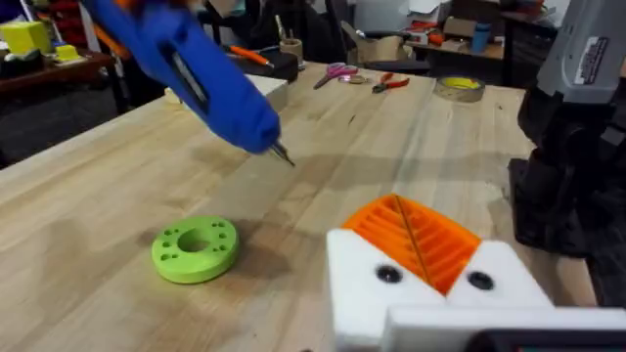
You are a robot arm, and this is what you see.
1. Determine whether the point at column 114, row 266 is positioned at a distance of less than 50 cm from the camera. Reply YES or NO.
YES
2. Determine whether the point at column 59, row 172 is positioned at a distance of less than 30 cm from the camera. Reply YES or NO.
NO
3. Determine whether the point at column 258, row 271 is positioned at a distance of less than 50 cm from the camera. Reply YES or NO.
YES
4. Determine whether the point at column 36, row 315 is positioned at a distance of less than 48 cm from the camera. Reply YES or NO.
YES
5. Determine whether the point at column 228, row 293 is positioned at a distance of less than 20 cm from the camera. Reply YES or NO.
NO
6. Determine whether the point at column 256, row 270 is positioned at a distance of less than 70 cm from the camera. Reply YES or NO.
YES
